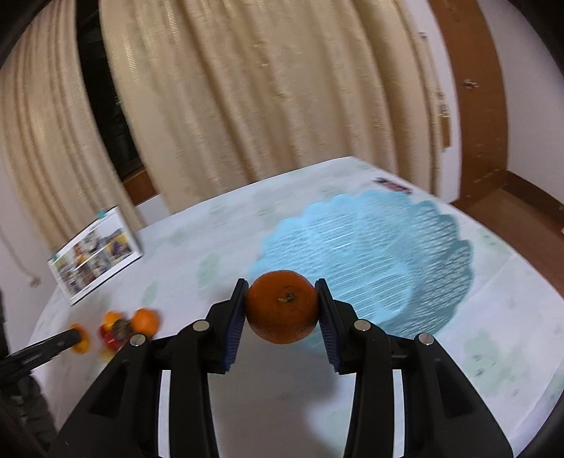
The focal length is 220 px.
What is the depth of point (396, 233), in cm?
23.5
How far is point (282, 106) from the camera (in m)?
0.595
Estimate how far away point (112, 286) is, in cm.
37.6
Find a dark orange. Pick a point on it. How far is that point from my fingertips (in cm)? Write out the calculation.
Where the fingertips would meet: at (281, 290), depth ~ 12.9 cm
Dark orange: at (282, 306), depth ~ 9.3 cm
Forward = object depth - fingertip depth = 9.3 - 12.9 = -3.6 cm
Right of the fingertips ~ 0.0 cm
Down from the fingertips ~ -0.3 cm
Distance = sqrt(forward**2 + right**2 + down**2) = sqrt((-3.6)**2 + 0.0**2 + (-0.3)**2) = 3.6 cm
